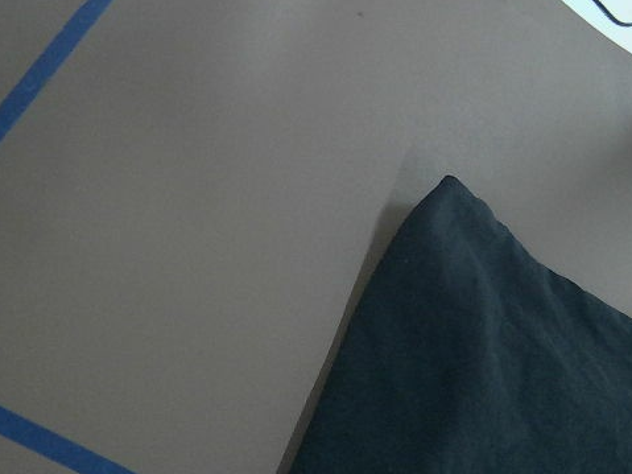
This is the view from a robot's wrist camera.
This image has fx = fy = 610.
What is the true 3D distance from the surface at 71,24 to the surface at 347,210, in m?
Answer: Approx. 0.172 meters.
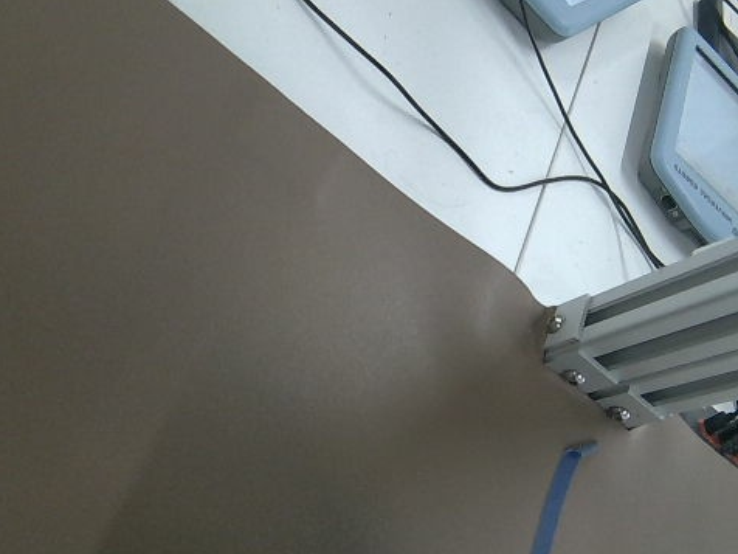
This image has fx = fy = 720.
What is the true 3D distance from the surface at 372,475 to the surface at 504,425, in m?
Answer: Approx. 0.071 meters.
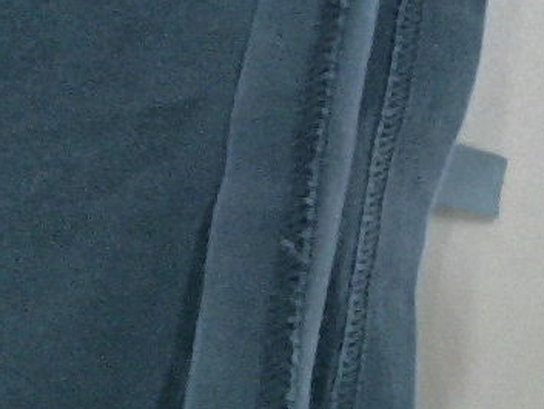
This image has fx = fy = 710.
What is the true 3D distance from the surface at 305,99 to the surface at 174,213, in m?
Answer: Approx. 0.039 meters.
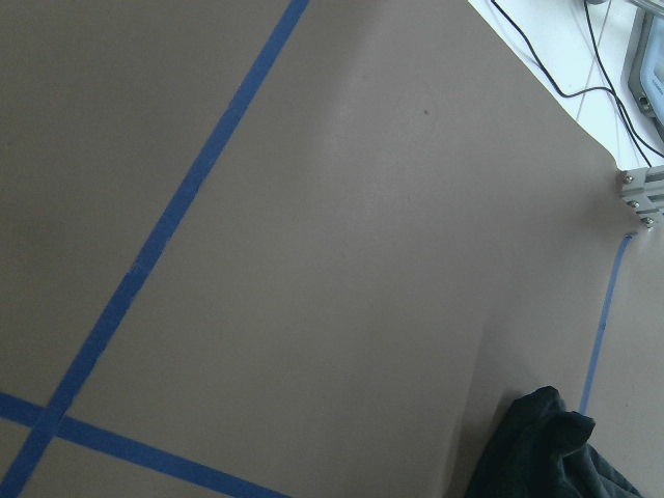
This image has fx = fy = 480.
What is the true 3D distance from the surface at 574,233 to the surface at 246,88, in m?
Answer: Approx. 0.336 meters.
